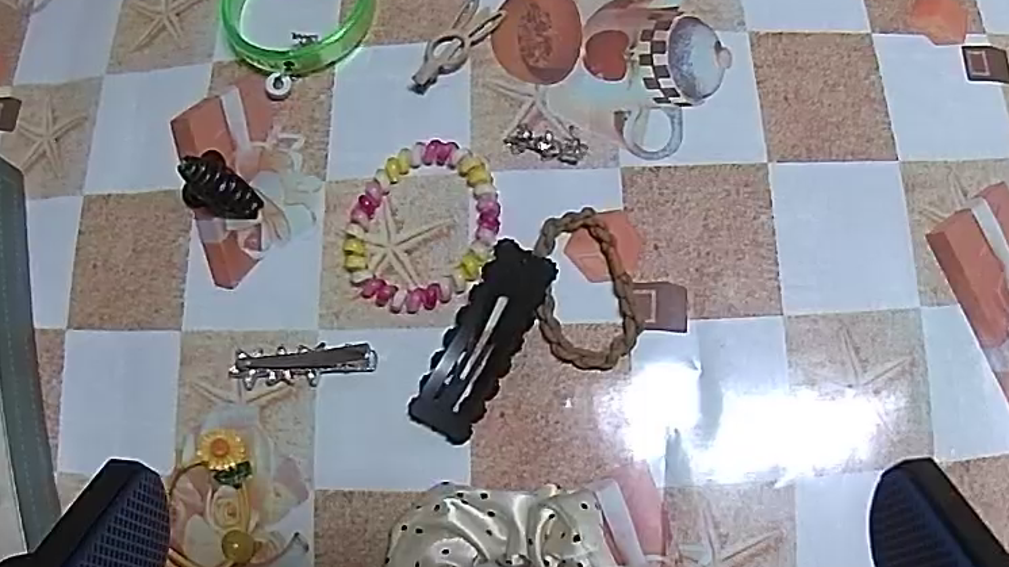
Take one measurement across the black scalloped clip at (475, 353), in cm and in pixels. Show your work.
True size ≈ 8.0 cm
Endpoints: (436, 429), (530, 252)
Apparent size = √((530 - 436)² + (429 - 252)²) = 200 px
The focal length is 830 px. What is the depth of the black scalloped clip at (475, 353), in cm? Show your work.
Depth = focal length · true size / apparent size = 830 · 8.0 / 200 = 33.2 cm
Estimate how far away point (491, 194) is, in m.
0.350
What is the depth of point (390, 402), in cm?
33.0
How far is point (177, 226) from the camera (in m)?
0.361
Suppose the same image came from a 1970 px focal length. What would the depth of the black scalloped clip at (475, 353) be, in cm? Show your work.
Depth = focal length · true size / apparent size = 1970 · 8.0 / 200 = 78.8 cm
